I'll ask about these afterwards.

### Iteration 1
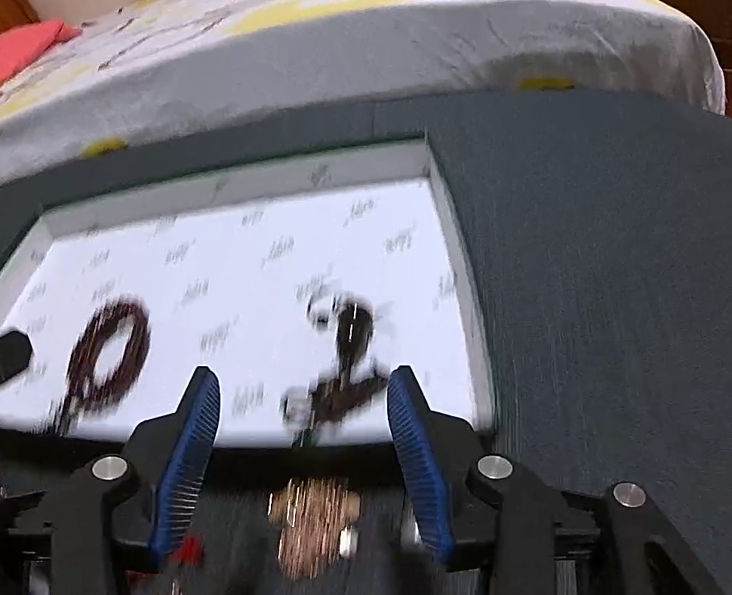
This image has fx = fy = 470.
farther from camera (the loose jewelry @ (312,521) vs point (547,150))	point (547,150)
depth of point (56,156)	553 millimetres

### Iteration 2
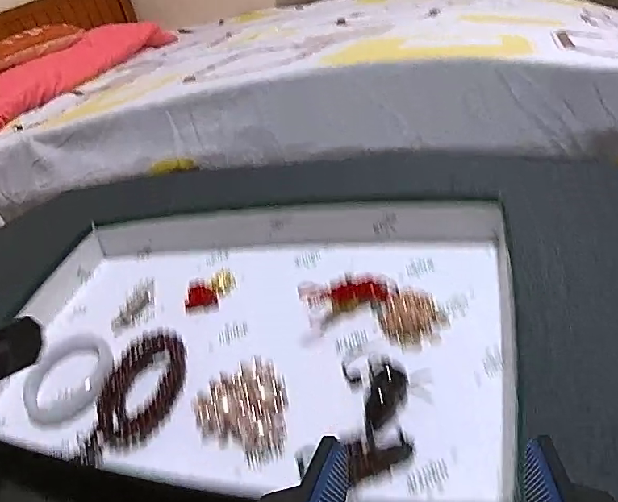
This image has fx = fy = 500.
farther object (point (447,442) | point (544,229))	point (544,229)
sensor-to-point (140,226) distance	385 millimetres
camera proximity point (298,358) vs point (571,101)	point (298,358)
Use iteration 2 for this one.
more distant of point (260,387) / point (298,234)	point (298,234)
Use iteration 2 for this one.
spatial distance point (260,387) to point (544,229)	230 millimetres
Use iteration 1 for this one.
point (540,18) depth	429 millimetres
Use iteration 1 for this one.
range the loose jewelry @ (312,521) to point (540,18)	525 millimetres
